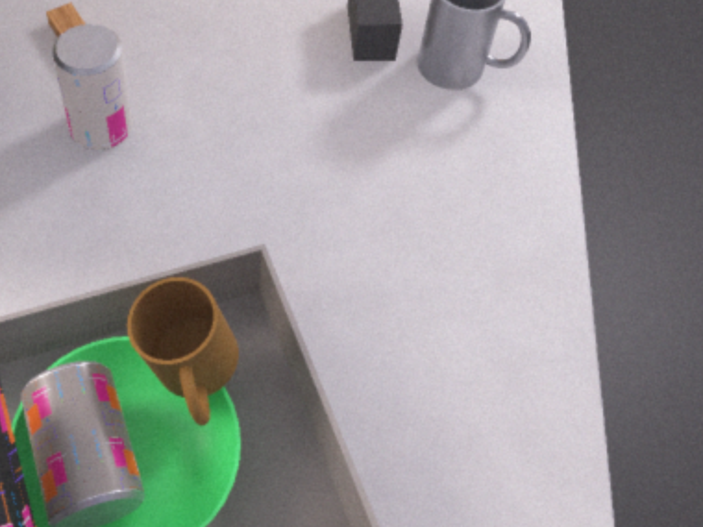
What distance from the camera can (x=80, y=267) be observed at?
0.876 metres

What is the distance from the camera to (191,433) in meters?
0.797

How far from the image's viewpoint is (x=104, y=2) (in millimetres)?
1056

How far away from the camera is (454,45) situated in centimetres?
97.8

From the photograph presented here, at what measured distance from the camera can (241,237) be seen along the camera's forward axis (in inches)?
35.88

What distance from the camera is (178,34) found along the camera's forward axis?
1041 millimetres

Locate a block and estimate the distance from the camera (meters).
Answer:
(374, 15), 1.005 meters

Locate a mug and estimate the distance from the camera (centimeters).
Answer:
(467,32), 96.0 centimeters

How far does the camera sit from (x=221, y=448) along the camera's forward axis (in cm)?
77.9

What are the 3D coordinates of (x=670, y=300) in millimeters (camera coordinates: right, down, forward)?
(524, 57, 1702)

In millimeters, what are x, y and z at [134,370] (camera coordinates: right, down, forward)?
(-184, 92, 809)

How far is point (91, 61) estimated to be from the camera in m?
0.849

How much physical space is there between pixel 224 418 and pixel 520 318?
0.943 feet
